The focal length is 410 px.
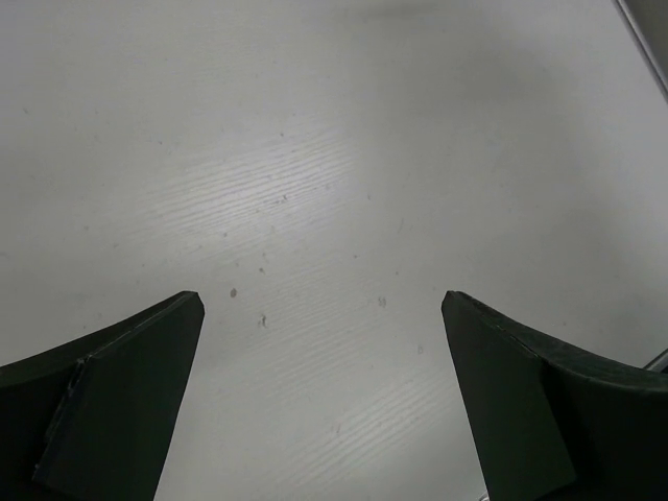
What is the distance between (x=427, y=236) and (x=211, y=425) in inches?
8.25

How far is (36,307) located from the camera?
23.1cm

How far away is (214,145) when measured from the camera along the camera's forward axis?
0.29 meters

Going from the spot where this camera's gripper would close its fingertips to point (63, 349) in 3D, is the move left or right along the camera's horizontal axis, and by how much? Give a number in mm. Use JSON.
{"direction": "left", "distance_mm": 56}

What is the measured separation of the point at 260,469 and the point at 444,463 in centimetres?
13.2

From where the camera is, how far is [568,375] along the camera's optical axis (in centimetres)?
7.2

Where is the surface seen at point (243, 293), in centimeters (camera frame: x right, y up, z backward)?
(-6.2, -2.5, -27.2)

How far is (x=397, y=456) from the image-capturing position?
28.1cm

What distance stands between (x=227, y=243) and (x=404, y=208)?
14.3cm

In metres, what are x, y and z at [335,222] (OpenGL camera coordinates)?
(-0.001, 0.025, -0.307)

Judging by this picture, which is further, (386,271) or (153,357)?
(386,271)

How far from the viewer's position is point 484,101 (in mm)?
391

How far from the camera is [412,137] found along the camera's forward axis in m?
0.35

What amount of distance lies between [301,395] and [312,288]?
2.83 inches

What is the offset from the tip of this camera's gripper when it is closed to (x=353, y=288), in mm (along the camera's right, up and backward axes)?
(18, -7, -150)

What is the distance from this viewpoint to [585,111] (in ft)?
1.44

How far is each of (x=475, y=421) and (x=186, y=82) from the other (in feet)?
0.95

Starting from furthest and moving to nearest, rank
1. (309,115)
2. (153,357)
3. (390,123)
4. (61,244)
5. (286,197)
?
(390,123) > (309,115) > (286,197) > (61,244) > (153,357)

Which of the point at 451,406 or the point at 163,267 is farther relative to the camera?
the point at 451,406

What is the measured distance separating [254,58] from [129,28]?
0.290ft

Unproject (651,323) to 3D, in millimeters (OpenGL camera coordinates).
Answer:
(310, -65, -397)

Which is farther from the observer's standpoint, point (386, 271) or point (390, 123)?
point (390, 123)

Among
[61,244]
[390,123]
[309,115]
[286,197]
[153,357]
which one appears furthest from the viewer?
[390,123]

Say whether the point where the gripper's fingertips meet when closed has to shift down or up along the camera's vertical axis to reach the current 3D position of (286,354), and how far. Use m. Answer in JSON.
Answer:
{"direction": "down", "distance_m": 0.049}

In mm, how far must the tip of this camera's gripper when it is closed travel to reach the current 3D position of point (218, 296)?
137

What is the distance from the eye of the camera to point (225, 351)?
0.853 ft

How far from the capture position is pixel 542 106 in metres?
0.42
